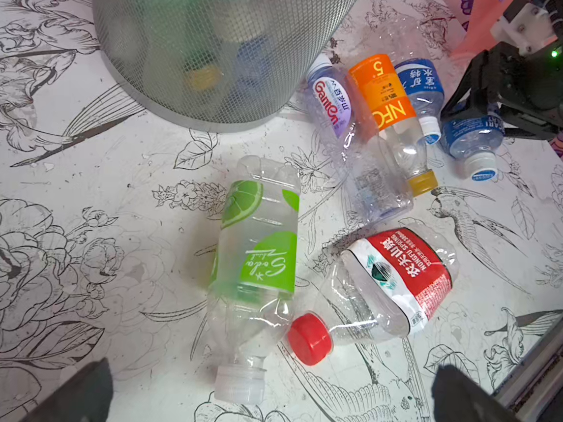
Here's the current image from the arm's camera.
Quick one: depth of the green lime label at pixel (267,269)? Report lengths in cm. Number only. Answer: 22.8
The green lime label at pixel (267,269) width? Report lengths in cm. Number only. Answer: 3.6
